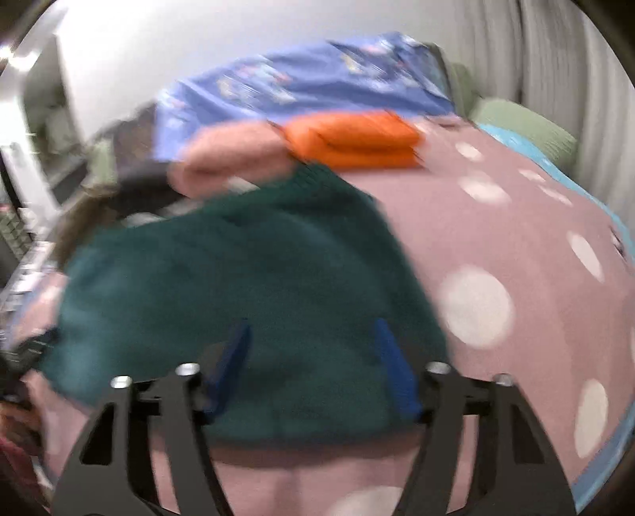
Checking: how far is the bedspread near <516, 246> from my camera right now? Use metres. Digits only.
0.202
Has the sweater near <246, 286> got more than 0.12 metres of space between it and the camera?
yes
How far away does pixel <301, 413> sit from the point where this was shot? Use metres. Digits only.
0.118
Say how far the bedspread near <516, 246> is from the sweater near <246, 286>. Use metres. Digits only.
0.279
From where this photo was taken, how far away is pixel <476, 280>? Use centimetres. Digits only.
19.4
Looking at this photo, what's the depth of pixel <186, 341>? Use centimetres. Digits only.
14.0
